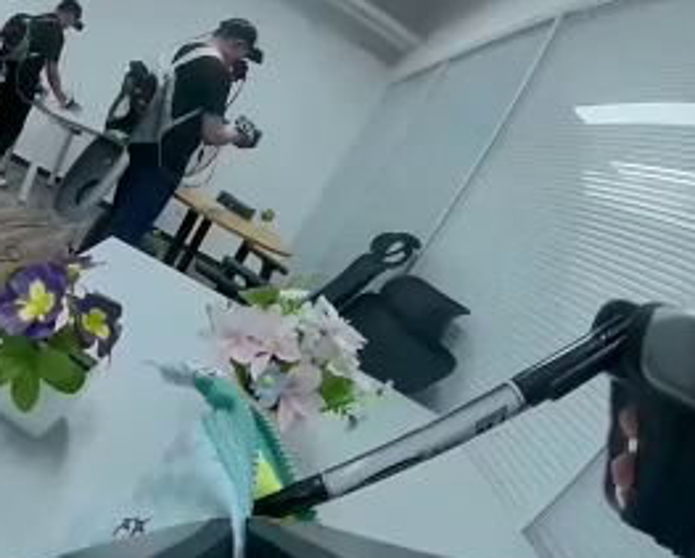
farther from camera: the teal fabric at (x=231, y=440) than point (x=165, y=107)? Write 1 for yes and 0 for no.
0

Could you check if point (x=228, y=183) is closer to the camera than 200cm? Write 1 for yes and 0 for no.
0

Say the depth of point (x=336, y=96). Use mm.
Approximately 3546mm.

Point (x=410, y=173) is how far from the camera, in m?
Somewhere near 2.264m.

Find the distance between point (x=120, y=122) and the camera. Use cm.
It's roughly 153.8cm from the lens.

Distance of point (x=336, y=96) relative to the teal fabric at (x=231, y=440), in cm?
Close to 381.9cm.

